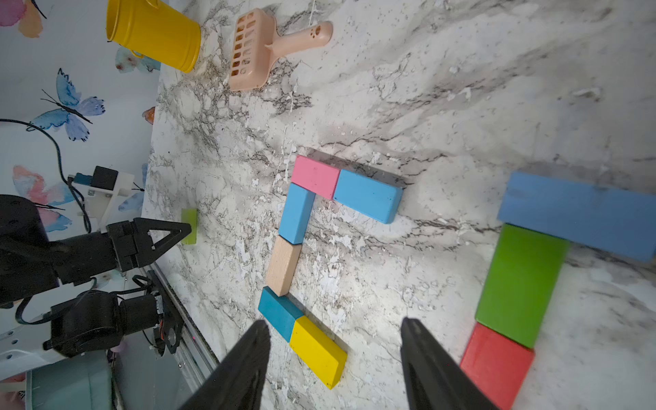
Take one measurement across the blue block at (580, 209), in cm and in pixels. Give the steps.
Real size ~ 2.9 cm
Edge pixels: (575, 242), (585, 183)
Apparent size = sqrt((585 - 575)**2 + (242 - 183)**2) = 60 px
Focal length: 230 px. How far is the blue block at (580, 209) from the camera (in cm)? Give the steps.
Depth = focal length * real size / apparent size = 230 * 2.9 / 60 = 11.1 cm
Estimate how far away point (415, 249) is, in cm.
18.4
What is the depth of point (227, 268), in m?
0.35
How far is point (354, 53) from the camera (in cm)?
22.3
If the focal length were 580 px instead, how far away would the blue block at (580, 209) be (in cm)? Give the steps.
Depth = focal length * real size / apparent size = 580 * 2.9 / 60 = 28.0 cm
